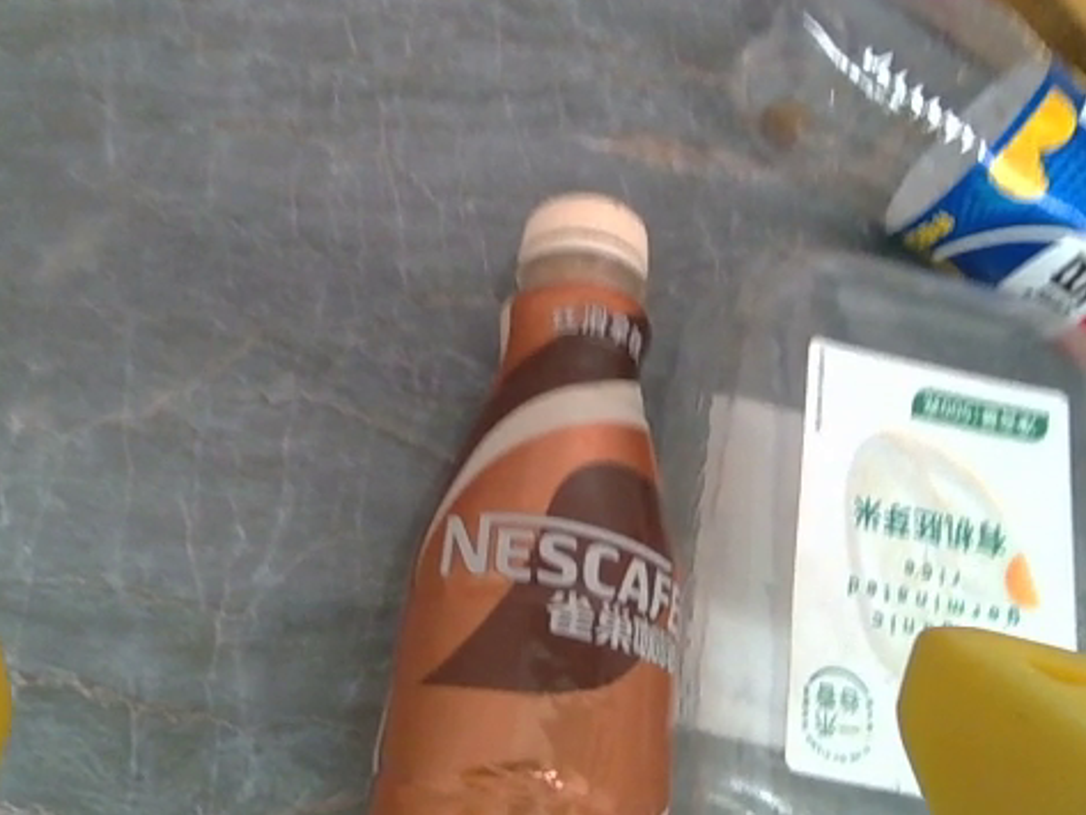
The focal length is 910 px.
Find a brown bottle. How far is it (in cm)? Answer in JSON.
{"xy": [526, 724], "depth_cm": 15.4}
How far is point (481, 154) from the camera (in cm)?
25.6
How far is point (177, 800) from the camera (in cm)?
19.5
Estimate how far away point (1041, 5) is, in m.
0.25
